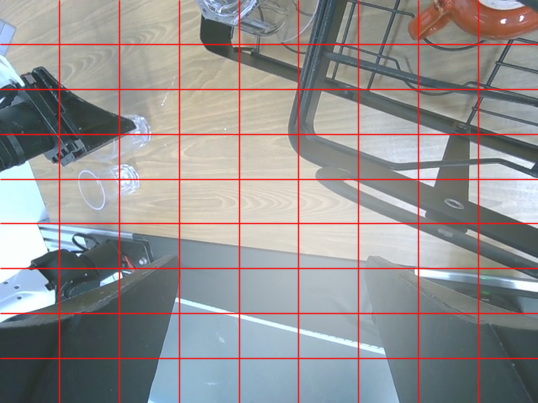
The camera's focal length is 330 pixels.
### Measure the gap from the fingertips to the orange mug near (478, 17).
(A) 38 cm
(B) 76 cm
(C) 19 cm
(C)

